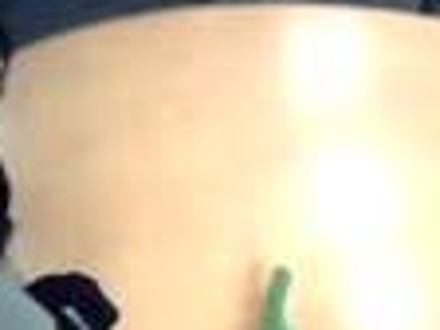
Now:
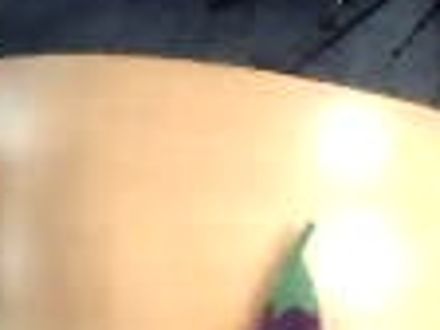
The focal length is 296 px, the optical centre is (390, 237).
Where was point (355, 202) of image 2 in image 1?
[349, 188]
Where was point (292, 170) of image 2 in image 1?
[234, 163]
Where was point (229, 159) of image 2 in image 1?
[127, 175]
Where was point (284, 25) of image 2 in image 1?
out of view
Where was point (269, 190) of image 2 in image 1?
[203, 209]
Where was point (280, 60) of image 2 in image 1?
out of view
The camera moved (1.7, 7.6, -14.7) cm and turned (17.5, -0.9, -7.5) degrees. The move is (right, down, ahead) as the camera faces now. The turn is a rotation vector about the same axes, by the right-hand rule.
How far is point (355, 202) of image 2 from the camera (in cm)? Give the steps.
In image 1: (349, 188)
Lens distortion: small
Corrected for the turn = (349, 188) rotated by (-17.5, 0.9, 7.5) degrees = (355, 274)
Shift in y = 274 - 202 = 72 px
Pixels from centre = 274 - 237 = 37 px
Depth = (focal length * move down - pixels from centre * move ahead) / shift = (296 * 7.6 - 37 * (-14.7)) / 72 = (2249.6 - (-543.9)) / 72 = 2793.5 / 72 = 38.8 cm
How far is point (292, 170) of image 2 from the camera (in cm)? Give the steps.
In image 1: (234, 163)
Lens distortion: too large to triangulate
Depth by eye ~ 34.8 cm
